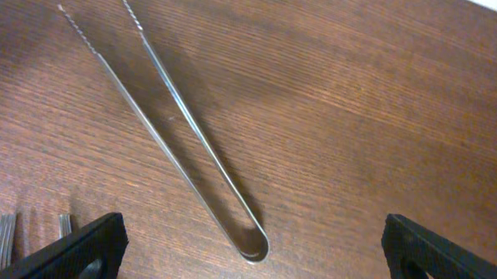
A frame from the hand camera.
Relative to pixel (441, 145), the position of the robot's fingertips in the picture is lower.
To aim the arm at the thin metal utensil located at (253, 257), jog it 0 cm right and 9 cm down.
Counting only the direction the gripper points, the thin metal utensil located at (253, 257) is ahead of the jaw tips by 7 cm.
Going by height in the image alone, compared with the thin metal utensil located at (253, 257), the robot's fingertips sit higher.
